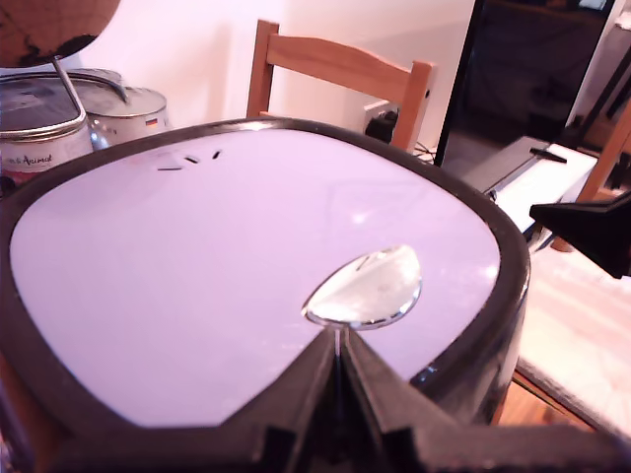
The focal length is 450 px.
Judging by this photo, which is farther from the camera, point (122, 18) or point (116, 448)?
point (122, 18)

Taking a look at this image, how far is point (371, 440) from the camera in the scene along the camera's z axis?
0.275ft

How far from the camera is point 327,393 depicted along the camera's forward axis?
0.345 feet

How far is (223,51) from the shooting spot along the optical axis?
2.798 ft

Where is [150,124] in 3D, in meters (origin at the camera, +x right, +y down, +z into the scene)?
(-0.207, -0.136, 0.552)

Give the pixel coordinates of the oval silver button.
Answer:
(364, 288)

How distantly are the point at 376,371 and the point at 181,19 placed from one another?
80.9cm

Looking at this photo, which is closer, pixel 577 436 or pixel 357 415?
pixel 577 436

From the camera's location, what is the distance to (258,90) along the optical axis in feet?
2.789

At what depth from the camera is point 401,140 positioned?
0.697m

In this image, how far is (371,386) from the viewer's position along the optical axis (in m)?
0.093

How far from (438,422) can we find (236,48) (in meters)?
0.902

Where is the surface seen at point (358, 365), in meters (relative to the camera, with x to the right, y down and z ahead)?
(0.009, 0.030, 0.103)

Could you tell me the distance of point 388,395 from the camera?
89 mm

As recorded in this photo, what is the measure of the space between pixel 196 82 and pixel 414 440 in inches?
34.80

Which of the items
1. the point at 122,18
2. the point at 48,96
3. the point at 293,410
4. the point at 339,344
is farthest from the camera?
the point at 122,18

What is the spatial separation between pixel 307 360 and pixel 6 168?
1.563 ft

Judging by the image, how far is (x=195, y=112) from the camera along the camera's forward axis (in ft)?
2.882
